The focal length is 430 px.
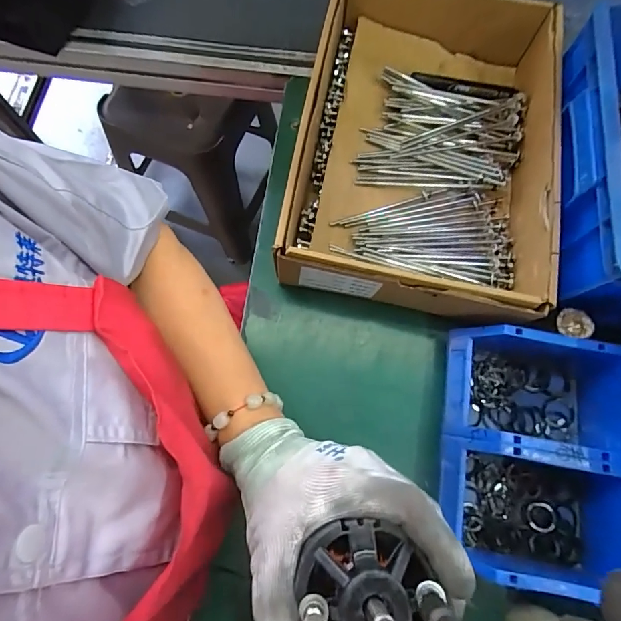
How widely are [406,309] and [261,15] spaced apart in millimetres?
611

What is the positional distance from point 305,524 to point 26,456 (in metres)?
0.14

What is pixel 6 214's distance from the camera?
0.638 ft

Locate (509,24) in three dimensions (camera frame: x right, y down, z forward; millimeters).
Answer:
(240, -347, 513)

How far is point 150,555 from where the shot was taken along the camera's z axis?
238 mm

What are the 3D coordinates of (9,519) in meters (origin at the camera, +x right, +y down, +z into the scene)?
(-0.124, 0.085, 0.174)

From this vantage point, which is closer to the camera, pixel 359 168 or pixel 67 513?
pixel 67 513

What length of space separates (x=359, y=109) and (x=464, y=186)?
153 millimetres

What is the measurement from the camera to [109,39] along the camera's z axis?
57.0 centimetres

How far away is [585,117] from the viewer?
423 mm

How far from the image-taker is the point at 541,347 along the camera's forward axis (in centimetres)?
43.8

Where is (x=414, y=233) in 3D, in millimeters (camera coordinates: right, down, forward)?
(113, -86, 473)

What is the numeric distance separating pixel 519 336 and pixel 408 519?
0.865 feet

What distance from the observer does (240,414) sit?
293mm

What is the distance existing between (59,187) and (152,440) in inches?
6.18

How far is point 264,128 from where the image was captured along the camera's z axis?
3.985 ft

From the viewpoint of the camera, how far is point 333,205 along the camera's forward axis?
0.47 metres

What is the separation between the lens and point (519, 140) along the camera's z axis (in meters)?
0.51

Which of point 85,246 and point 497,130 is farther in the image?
point 497,130

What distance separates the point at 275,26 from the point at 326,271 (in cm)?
60.6

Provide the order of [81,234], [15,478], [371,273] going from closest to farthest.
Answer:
1. [15,478]
2. [81,234]
3. [371,273]

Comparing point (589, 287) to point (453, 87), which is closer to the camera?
point (589, 287)

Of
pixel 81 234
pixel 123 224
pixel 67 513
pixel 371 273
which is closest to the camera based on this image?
pixel 67 513
